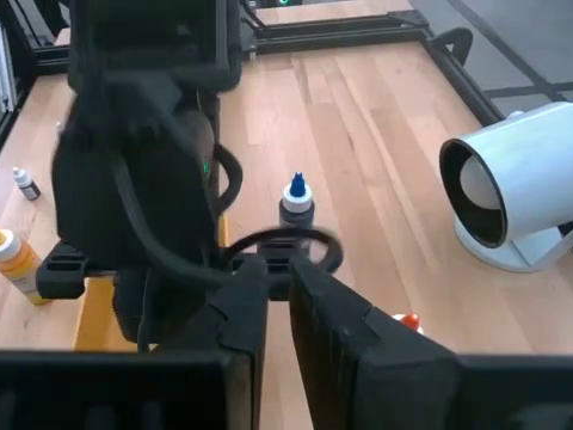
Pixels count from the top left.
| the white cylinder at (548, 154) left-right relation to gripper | Right. |
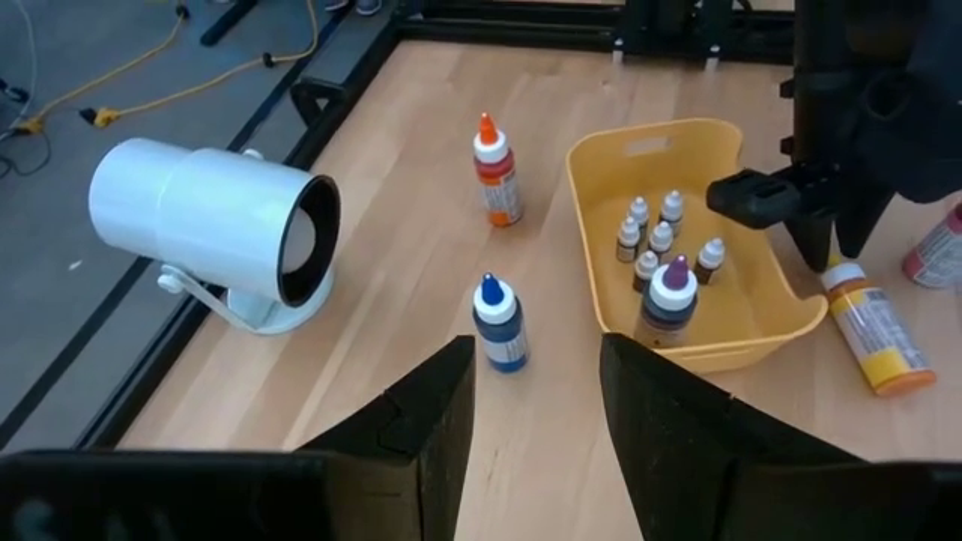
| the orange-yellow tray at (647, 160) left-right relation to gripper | Right. |
